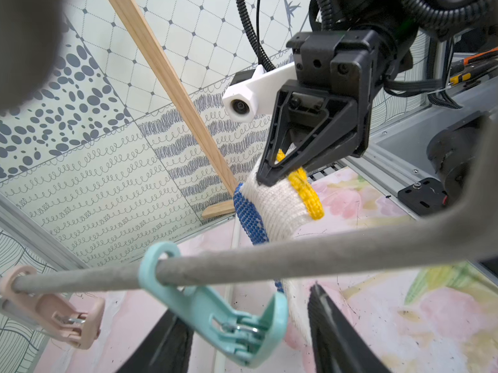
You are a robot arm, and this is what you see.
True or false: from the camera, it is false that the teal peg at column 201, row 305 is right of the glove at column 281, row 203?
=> true
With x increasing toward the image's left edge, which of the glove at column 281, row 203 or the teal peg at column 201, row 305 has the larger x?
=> the teal peg
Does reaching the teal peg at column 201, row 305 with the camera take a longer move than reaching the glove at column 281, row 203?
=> no
